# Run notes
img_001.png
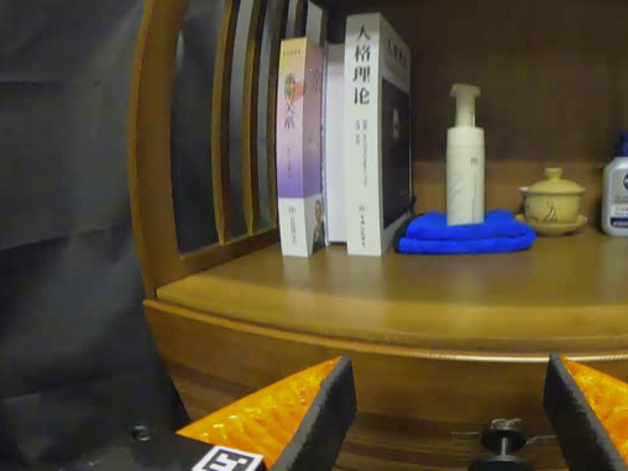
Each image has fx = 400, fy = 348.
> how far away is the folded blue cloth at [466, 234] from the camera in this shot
364 millimetres
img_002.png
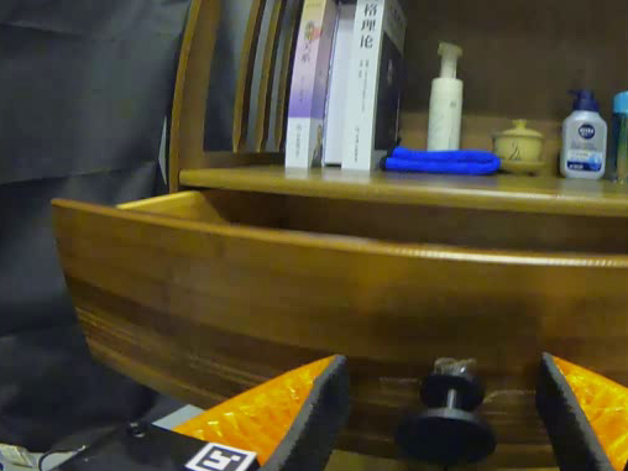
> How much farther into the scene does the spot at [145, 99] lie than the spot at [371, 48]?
438 millimetres
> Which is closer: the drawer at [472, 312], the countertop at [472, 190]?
the drawer
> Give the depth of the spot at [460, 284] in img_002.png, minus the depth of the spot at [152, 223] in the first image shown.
-164 millimetres
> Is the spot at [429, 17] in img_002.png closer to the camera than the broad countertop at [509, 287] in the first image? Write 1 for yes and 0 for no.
0
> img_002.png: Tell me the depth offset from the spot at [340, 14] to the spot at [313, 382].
-314 millimetres
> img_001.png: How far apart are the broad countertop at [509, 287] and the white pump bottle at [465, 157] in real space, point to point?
198 millimetres
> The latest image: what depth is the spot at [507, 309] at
137 millimetres
